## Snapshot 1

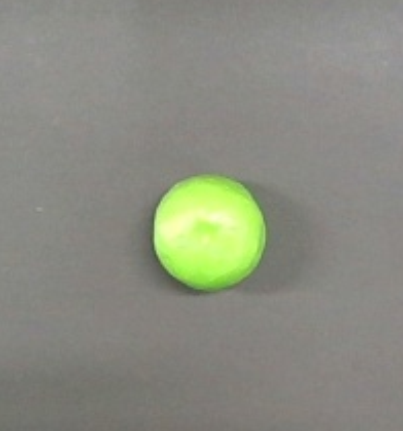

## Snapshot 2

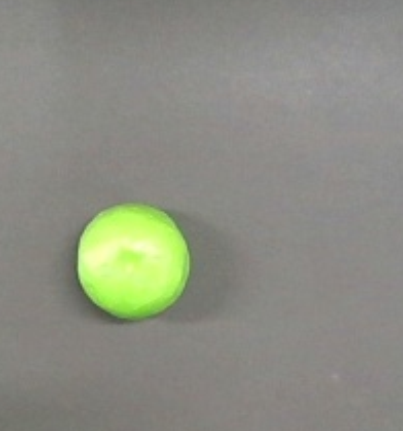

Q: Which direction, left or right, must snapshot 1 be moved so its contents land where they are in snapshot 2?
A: left
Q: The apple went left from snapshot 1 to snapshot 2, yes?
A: yes
